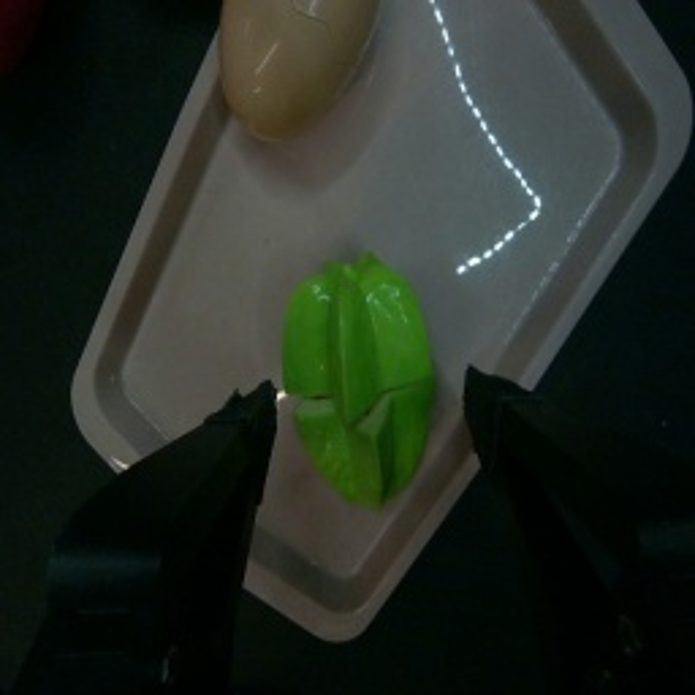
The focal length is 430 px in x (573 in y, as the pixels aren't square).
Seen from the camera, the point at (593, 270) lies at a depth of 161 mm.
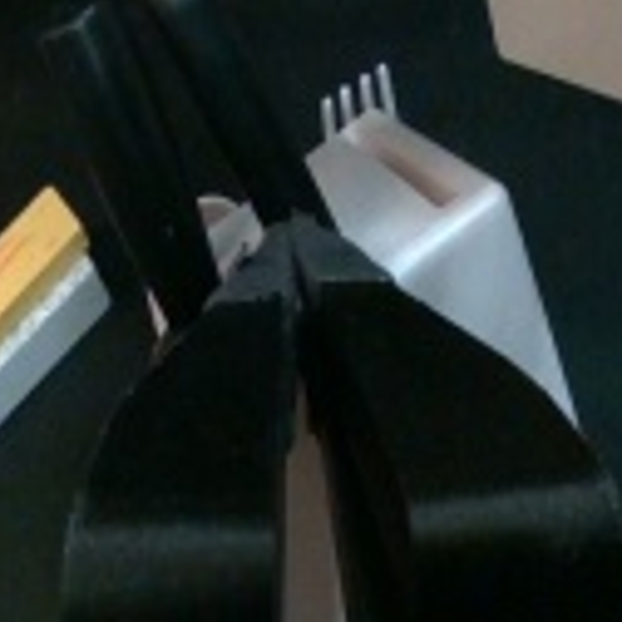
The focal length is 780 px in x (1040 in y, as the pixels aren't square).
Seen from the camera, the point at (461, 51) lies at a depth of 353 mm.
